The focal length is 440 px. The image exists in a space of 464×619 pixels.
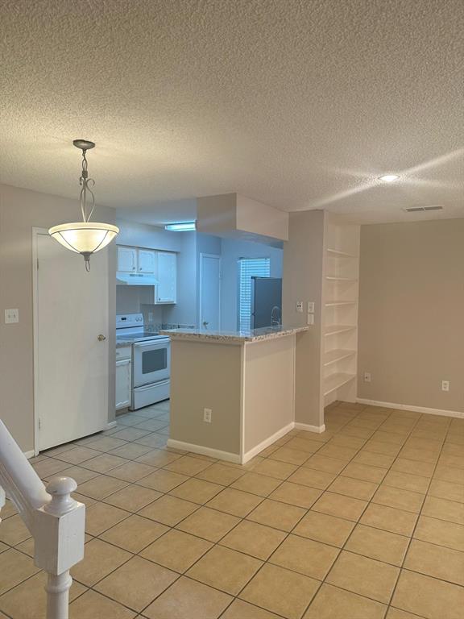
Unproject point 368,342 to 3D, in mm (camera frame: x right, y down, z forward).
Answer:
(1757, 420, 5656)

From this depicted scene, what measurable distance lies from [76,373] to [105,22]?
3.38 m

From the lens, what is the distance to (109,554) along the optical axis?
2424 mm

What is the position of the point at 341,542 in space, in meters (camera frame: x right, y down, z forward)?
(0.64, 1.36, 2.56)

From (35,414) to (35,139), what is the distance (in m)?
2.41

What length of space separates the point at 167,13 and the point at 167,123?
89 centimetres

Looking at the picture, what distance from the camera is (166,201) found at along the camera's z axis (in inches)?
164

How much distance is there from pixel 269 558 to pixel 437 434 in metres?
2.83

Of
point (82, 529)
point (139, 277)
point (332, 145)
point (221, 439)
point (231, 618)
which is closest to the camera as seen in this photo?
point (82, 529)

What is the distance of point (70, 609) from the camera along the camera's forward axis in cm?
201

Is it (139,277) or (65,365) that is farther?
(139,277)

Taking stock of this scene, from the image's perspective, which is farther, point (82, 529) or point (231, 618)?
point (231, 618)

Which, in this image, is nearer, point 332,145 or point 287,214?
point 332,145

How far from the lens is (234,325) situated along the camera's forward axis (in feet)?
22.9

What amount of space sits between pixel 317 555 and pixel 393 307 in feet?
12.1

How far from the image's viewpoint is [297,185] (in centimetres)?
345

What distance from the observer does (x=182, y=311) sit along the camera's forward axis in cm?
647

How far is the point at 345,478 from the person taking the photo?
345cm

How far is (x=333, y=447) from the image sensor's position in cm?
412

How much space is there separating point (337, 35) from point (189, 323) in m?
5.20

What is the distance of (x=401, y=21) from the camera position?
1355 millimetres

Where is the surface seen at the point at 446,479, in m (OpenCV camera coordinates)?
(1.68, 1.33, 3.45)

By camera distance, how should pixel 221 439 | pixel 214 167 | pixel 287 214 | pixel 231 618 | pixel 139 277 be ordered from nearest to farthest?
pixel 231 618
pixel 214 167
pixel 221 439
pixel 287 214
pixel 139 277
